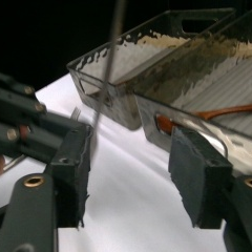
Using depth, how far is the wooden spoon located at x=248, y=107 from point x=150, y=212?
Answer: About 17.6 centimetres apart.
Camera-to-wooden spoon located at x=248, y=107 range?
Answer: It's 28.9 centimetres away.
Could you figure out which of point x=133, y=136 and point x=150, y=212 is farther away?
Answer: That would be point x=133, y=136.
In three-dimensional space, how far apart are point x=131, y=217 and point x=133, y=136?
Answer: Roughly 11.9 centimetres in a straight line.
